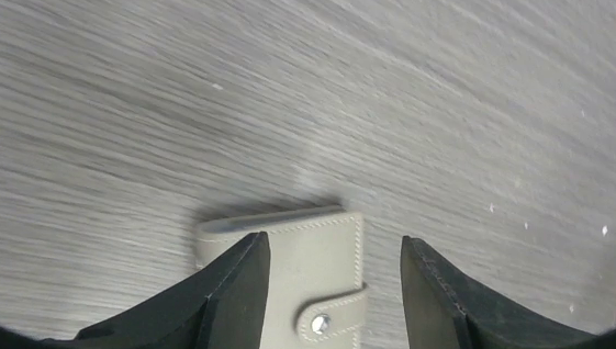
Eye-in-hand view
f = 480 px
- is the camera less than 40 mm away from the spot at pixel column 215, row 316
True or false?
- False
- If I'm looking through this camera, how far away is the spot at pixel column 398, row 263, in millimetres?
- Depth: 261 mm.
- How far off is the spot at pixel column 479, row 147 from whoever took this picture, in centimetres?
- 26.3 cm or so.
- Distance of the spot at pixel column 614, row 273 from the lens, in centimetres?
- 34.1 cm.
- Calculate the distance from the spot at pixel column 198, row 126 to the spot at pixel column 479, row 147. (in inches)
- Around 6.1 in.
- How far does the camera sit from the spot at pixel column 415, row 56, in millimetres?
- That's 234 mm.
